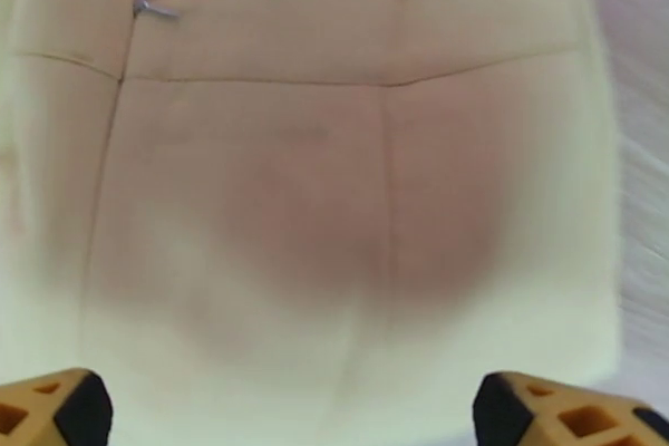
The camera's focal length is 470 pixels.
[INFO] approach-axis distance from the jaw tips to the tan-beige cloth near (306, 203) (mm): 84
